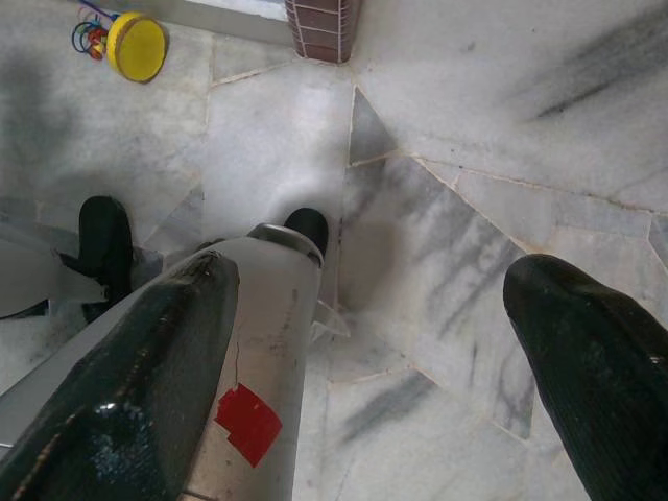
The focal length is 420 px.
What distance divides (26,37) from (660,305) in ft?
3.276

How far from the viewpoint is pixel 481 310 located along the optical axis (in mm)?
624

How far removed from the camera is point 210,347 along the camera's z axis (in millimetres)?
86

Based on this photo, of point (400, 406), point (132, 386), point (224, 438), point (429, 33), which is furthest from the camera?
point (400, 406)

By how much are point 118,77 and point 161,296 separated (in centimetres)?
65.0

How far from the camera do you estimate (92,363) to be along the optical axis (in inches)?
2.40

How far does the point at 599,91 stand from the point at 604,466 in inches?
26.48

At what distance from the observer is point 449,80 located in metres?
0.595

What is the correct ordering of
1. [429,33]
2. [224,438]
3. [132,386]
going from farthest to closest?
[429,33] > [224,438] > [132,386]

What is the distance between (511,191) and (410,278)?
0.631ft

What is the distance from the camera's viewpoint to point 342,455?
65.2 centimetres

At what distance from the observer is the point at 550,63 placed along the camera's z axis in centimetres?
59.1

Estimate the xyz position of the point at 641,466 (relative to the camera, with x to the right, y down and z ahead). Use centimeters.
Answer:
(4.4, 3.2, 6.0)

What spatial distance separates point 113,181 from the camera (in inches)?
24.32

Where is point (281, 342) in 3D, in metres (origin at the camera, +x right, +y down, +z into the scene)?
(-0.018, 0.033, 0.145)

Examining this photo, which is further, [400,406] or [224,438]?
[400,406]

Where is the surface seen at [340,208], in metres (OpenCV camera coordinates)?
(0.009, -0.055, 0.615)

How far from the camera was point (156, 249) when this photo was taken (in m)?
0.626

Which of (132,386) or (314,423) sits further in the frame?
(314,423)

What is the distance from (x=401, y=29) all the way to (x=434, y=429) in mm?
590

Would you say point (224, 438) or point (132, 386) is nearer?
point (132, 386)

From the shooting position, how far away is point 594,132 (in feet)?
1.968
